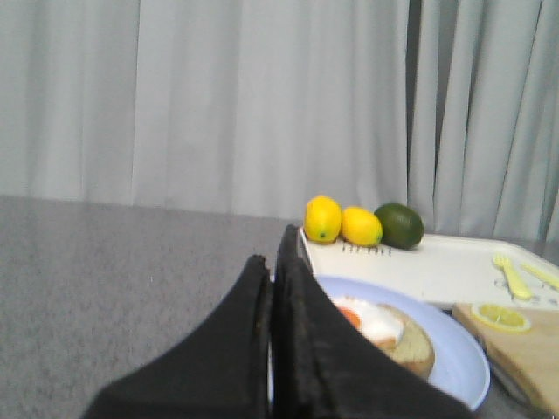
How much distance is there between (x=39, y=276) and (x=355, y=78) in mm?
574

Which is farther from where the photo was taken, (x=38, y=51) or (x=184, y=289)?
(x=38, y=51)

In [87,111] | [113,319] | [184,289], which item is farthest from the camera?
[87,111]

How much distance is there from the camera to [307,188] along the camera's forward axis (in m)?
0.81

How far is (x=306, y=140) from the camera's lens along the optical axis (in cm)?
78.6

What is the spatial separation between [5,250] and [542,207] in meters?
0.92

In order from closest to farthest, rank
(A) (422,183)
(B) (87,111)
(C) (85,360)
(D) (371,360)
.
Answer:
(D) (371,360), (C) (85,360), (B) (87,111), (A) (422,183)

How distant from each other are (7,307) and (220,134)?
0.45 meters

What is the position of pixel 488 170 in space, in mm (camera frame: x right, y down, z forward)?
(398, -37, 825)

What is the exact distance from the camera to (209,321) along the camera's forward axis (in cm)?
8.4

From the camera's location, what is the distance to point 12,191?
775 mm

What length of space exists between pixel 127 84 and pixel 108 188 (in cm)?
19.1

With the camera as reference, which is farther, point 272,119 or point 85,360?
point 272,119

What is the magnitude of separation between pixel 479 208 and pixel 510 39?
312 mm

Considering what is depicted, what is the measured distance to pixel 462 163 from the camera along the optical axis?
82.4 centimetres

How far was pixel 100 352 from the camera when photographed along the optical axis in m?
0.35

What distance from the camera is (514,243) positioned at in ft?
2.69

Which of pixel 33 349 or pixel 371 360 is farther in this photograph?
pixel 33 349

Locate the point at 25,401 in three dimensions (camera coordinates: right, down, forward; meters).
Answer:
(-0.170, 0.141, 0.288)

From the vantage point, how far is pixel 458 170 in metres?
0.82

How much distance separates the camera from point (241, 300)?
0.09 m

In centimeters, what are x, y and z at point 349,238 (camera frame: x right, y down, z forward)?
(11.1, 7.8, 68.2)

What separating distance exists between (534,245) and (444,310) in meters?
0.44
